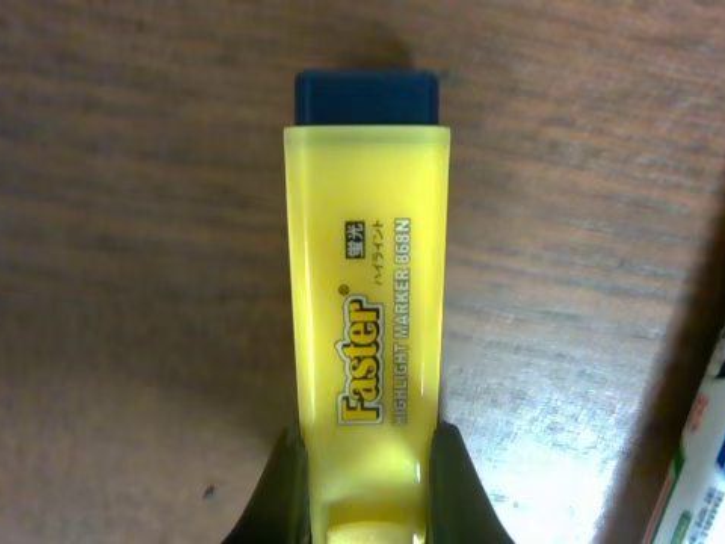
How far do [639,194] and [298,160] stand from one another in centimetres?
6.3

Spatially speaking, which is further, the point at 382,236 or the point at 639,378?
the point at 639,378

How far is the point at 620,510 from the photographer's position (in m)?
0.106

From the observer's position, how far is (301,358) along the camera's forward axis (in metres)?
0.079

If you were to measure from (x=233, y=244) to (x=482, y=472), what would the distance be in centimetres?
6.9

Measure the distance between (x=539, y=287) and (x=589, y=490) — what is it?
1.88 inches

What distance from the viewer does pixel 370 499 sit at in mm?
84

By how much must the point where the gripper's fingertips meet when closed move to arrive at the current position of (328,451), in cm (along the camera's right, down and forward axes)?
(-0.7, -0.5, -1.3)

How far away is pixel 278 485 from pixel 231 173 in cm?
5.3

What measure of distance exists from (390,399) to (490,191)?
41 millimetres

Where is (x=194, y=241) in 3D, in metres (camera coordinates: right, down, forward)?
(-0.031, -0.006, 0.091)

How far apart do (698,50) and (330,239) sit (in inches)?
2.86

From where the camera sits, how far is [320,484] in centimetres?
8.4

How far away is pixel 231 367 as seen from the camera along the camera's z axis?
0.097 meters

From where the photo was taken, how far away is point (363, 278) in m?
0.075

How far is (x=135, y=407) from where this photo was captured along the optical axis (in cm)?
9.9

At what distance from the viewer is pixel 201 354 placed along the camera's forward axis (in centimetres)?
9.6

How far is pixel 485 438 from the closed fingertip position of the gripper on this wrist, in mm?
25

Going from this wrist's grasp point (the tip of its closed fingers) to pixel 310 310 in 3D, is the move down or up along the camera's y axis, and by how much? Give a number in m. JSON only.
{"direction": "up", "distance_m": 0.029}

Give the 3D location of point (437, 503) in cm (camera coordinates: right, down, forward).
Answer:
(1.1, 3.4, 7.2)

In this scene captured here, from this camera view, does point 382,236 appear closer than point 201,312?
Yes

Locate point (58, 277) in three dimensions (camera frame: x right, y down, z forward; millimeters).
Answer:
(-57, 1, 93)

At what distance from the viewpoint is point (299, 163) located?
0.071 metres

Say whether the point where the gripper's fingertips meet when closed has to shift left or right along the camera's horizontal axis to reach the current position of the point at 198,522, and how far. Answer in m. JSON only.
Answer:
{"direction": "left", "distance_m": 0.037}

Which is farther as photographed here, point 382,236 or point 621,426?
point 621,426
